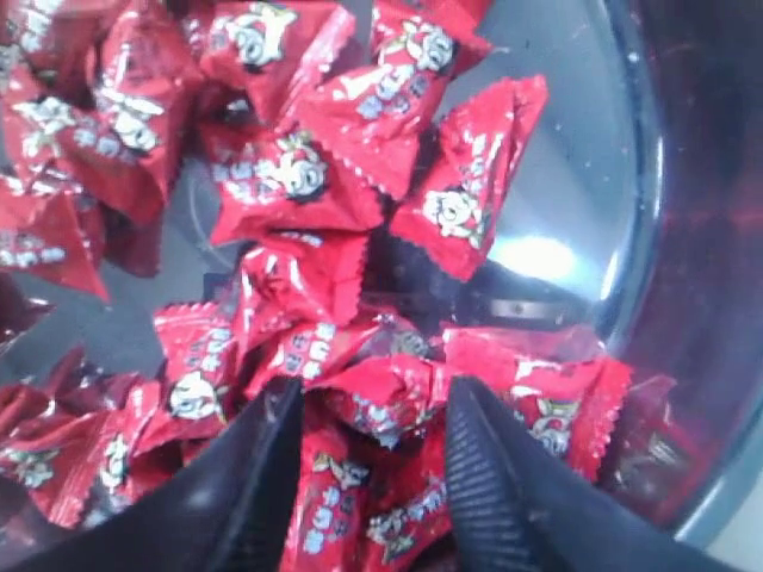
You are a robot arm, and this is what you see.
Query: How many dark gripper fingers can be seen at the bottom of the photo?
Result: There are two dark gripper fingers.
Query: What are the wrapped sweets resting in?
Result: A clear, rounded container
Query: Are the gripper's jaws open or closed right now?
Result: Open
